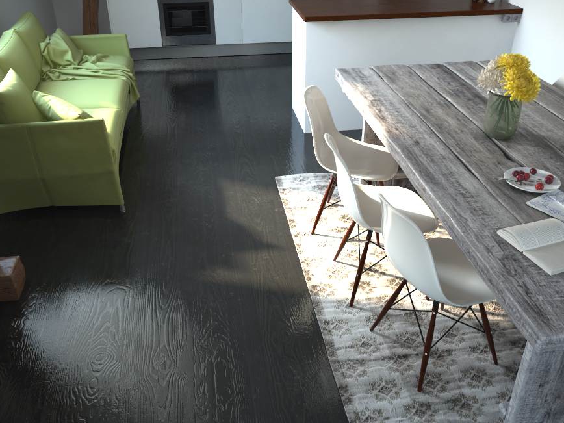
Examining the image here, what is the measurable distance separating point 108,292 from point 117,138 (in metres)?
1.12

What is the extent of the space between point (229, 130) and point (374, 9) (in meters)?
1.46

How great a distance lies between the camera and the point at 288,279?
2987 mm

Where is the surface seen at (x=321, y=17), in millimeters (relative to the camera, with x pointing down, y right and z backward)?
(-1399, 283, -4160)

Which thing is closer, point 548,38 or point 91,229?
point 91,229

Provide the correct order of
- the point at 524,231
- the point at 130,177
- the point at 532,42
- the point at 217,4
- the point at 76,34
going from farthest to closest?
the point at 76,34 > the point at 217,4 > the point at 532,42 > the point at 130,177 > the point at 524,231

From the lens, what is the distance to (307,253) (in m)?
3.19

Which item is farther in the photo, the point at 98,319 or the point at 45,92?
the point at 45,92

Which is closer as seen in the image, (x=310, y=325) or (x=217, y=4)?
(x=310, y=325)

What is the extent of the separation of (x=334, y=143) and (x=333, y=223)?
0.88 meters

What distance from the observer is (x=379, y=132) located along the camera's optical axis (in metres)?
2.74

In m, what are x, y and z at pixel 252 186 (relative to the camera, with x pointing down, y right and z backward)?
(-0.17, -0.20, -3.87)

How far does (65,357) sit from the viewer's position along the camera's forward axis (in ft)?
8.26

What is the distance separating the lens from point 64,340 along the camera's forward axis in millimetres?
2613

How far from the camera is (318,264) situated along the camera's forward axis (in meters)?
3.10

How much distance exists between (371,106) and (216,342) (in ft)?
4.58

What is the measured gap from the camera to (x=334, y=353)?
252 centimetres

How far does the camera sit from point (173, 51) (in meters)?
6.47

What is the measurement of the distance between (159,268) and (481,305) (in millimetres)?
1644

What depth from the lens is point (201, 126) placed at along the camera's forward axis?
4786 mm

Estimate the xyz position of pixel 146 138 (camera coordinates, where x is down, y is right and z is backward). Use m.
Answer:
(-0.58, -1.07, -4.57)

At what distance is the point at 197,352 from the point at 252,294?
464 mm

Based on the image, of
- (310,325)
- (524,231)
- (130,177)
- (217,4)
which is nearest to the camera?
(524,231)
